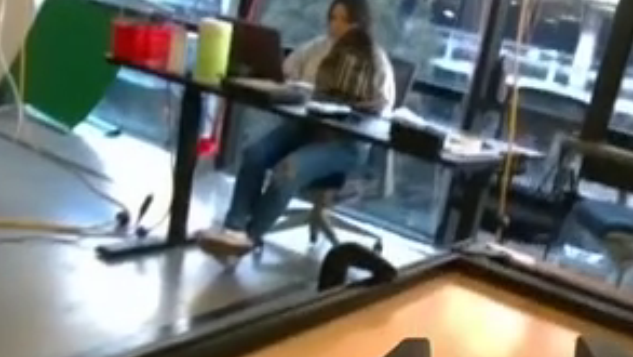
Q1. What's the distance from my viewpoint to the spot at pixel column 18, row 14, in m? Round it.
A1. The spot at pixel column 18, row 14 sits about 4.86 m away.

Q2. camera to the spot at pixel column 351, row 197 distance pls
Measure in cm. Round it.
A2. 350 cm from the camera.

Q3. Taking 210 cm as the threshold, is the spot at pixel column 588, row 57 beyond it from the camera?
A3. Yes

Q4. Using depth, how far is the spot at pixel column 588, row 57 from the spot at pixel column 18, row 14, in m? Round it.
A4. That's roughly 3.51 m.

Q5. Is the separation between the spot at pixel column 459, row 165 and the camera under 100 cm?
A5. No

